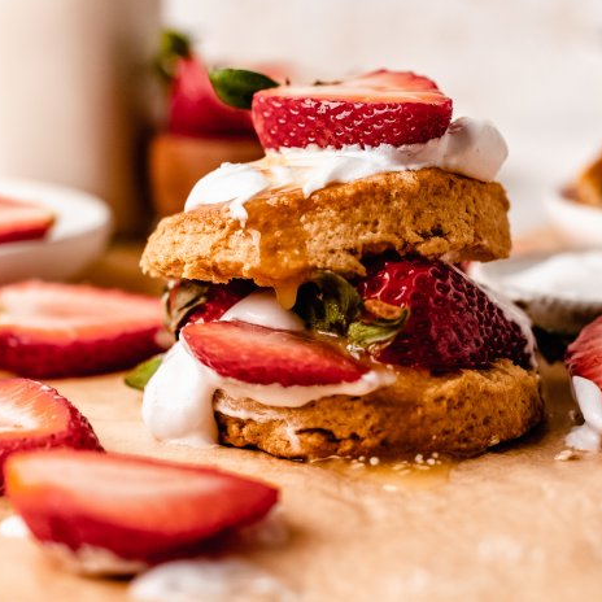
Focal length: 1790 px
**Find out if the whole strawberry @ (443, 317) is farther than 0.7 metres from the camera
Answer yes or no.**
no

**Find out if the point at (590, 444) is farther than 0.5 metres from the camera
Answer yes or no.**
no

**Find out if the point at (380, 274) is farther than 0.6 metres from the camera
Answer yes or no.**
no

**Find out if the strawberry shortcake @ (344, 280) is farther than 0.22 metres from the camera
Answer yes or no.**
yes

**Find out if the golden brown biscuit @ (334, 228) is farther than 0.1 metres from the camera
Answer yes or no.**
yes

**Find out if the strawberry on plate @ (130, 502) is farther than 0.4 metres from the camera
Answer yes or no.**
no

